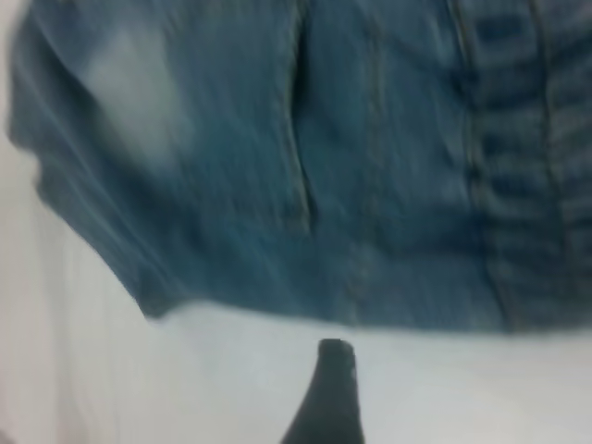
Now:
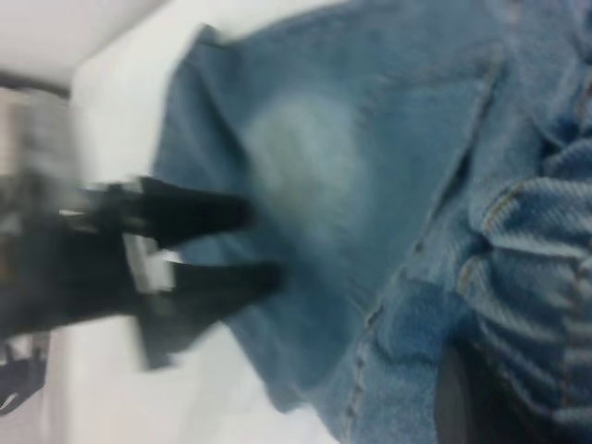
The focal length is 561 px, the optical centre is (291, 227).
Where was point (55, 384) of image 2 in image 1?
out of view
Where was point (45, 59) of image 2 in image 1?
out of view
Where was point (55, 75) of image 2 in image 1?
out of view
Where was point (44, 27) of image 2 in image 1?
out of view
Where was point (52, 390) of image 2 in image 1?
out of view
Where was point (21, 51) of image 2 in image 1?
out of view
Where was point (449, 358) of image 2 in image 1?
on the gripper
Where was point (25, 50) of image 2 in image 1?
out of view
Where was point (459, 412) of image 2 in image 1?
on the gripper
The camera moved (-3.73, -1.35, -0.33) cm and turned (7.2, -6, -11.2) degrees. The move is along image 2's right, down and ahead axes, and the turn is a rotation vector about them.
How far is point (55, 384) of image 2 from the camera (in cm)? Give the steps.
Match in image 1: out of view, so can't triangulate
Estimated depth ≈ 85.1 cm
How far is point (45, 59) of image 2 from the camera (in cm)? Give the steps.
Match in image 1: out of view, so can't triangulate
Estimated depth ≈ 90.0 cm
